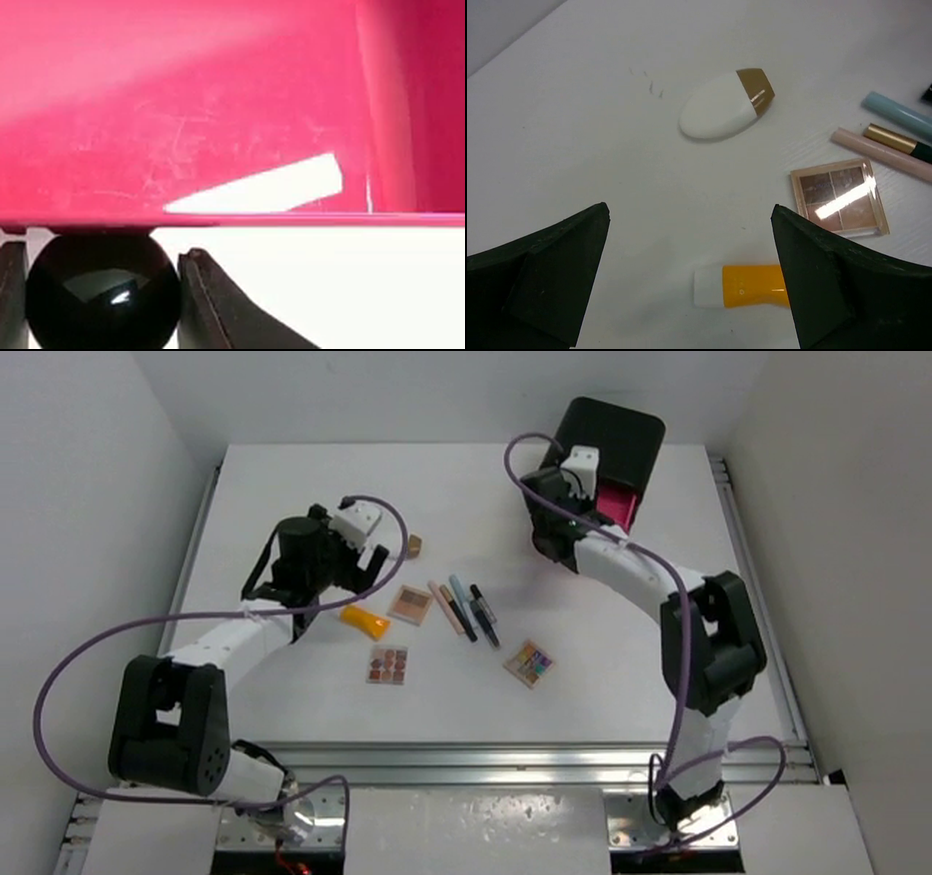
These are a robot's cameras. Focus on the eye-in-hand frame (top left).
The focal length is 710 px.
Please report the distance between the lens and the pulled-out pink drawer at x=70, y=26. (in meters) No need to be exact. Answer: 0.16 meters
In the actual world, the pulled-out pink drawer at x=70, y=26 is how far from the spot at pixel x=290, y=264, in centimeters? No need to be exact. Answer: 18 centimeters
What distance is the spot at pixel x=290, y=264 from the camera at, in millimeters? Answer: 309 millimeters
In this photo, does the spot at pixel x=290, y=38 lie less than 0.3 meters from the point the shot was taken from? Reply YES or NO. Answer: YES
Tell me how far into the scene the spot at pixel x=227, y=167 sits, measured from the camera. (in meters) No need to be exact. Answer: 0.16 meters
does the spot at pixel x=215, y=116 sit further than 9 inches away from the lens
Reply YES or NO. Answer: NO
